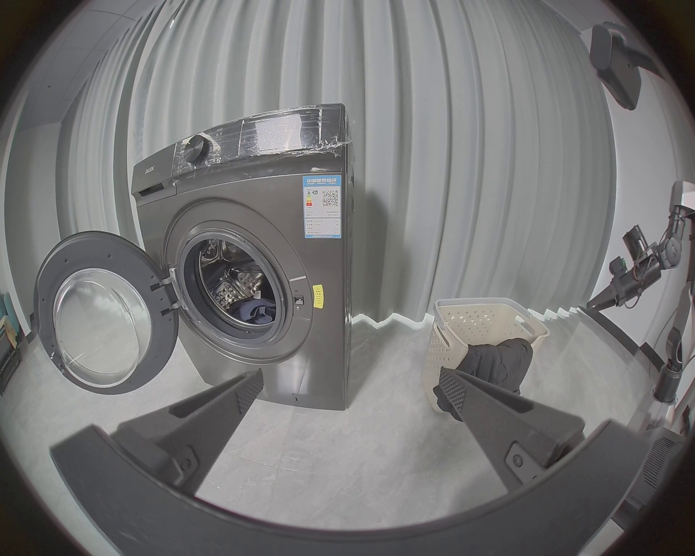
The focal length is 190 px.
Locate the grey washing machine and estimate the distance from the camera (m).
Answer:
(253,232), 0.354 m

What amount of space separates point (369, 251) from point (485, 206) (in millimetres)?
676

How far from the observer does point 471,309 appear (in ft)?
2.121

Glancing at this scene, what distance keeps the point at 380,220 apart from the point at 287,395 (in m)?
0.809

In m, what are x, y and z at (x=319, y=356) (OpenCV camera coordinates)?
(-0.072, 0.206, 0.463)

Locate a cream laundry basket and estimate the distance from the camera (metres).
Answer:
[480, 318], 0.661 metres

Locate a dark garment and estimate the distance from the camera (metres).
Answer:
[499,362], 0.386 metres

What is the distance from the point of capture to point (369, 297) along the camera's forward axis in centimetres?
102.0

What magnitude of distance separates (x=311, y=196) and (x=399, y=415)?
73.5cm

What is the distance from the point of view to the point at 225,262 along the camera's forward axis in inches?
28.27

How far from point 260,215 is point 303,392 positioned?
0.532 metres

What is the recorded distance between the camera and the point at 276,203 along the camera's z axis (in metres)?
0.318

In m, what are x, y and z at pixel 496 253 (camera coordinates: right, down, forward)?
(0.813, -0.129, 0.854)

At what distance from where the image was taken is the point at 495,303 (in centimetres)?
63.6

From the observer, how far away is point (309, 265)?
36.4 cm

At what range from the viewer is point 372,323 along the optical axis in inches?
42.39

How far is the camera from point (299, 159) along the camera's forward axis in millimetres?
282

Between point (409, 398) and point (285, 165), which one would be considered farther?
point (409, 398)

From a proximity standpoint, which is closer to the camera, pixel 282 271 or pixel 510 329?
pixel 282 271

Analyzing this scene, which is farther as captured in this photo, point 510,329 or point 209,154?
point 510,329
